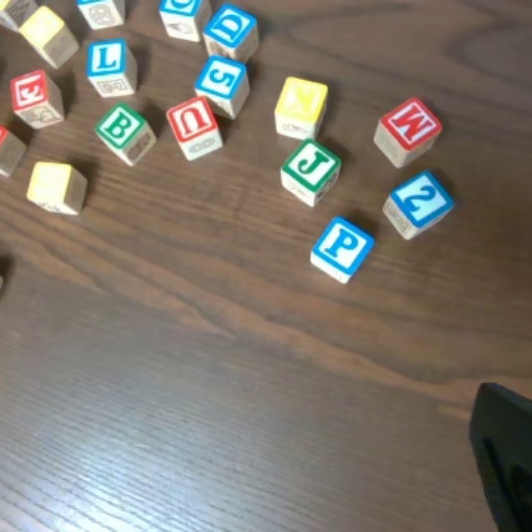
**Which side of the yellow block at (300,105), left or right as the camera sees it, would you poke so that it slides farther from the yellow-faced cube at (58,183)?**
Left

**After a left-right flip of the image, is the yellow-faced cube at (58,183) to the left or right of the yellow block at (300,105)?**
Right

